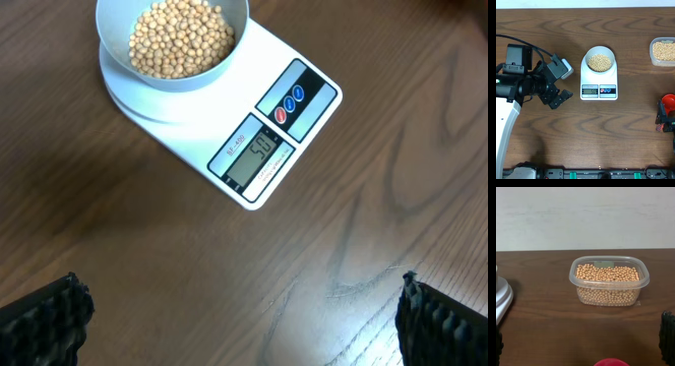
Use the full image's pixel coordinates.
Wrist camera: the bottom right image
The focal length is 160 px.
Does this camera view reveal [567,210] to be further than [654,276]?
Yes

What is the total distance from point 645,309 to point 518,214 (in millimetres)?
507

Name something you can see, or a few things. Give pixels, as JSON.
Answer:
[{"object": "tub", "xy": [609, 281]}]

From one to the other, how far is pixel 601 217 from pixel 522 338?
450 mm

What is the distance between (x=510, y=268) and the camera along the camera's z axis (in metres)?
0.505

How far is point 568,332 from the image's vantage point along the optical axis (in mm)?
297

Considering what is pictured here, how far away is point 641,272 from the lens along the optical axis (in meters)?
0.343

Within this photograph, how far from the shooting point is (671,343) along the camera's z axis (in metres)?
0.079

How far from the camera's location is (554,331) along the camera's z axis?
11.74 inches

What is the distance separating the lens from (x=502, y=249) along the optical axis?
624 mm

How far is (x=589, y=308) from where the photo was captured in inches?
13.75

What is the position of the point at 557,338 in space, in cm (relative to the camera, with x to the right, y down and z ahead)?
(-5.0, 11.1, 28.4)

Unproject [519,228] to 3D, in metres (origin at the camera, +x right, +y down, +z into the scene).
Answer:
(-0.246, -0.177, 0.579)

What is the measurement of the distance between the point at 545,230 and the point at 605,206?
0.745ft

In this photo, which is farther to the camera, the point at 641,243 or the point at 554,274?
the point at 641,243

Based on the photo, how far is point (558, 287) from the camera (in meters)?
0.416

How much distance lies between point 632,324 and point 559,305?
15.6 centimetres

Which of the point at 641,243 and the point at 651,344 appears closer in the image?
the point at 651,344
